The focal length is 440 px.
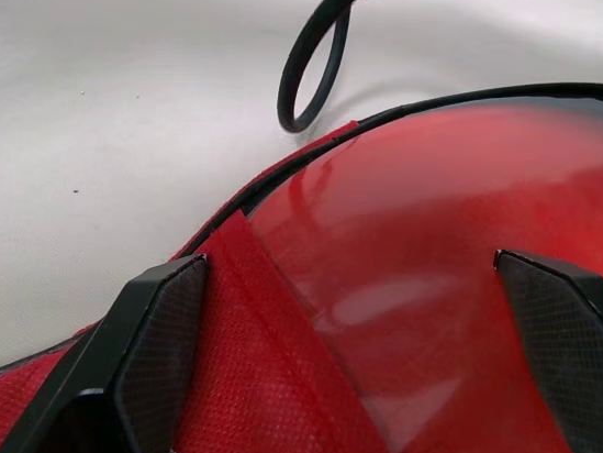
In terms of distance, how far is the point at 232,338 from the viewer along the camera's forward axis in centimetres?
9.1

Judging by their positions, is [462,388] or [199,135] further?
[199,135]

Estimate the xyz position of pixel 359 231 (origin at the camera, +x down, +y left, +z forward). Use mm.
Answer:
(1, -14, 106)

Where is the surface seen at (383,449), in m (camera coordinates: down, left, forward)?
(0.039, -0.015, 0.075)

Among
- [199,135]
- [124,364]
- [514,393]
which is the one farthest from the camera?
[199,135]

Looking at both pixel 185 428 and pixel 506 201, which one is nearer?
pixel 185 428

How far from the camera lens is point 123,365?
0.061 m

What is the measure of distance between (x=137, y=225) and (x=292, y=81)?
0.232 ft

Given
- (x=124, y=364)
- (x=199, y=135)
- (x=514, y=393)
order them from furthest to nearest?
(x=199, y=135) > (x=514, y=393) > (x=124, y=364)

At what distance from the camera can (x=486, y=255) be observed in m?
0.105

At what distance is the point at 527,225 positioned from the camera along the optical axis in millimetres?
109

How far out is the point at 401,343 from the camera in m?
0.092

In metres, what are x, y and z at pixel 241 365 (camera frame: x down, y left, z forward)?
(0.028, 0.012, 0.087)

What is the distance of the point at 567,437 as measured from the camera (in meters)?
0.072

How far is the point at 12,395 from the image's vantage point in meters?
0.083

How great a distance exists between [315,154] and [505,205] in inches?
2.09

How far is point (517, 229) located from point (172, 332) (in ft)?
0.283

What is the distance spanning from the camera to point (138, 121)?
18.1cm

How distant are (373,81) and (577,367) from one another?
157 mm

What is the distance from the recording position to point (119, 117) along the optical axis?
182 mm

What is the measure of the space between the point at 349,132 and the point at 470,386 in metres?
0.076

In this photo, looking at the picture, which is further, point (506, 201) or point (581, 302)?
point (506, 201)
